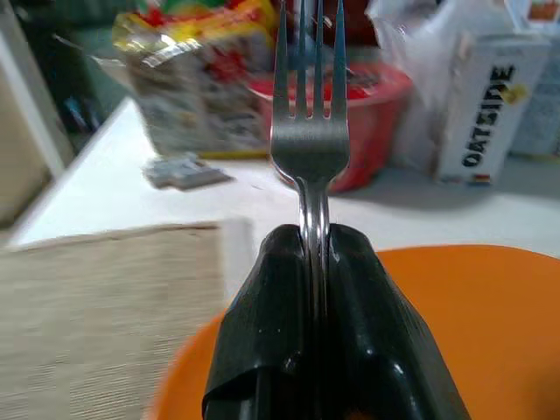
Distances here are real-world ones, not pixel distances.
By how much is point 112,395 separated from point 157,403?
0.040 meters

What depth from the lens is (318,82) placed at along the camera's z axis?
130mm

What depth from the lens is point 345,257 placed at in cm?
7.7

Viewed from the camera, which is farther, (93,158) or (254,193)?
(93,158)

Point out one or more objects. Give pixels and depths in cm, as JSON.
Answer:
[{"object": "fork", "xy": [309, 131], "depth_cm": 12.0}]

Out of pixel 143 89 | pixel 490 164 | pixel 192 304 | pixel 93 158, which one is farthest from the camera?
pixel 93 158

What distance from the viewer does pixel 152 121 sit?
356mm

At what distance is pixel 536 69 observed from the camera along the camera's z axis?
228 mm

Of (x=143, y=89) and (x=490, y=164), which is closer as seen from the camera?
(x=490, y=164)

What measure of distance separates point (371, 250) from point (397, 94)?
21.2 cm

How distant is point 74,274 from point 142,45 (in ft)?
0.689

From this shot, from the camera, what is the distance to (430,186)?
297mm

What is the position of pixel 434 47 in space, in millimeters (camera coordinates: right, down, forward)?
(102, -109, 237)

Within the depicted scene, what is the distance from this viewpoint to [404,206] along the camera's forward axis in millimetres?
279

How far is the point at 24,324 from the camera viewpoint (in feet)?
0.685

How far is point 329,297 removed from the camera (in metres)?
0.077

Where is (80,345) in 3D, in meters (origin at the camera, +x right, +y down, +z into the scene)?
(-0.110, 0.074, 0.194)

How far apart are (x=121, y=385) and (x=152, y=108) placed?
25.9 cm
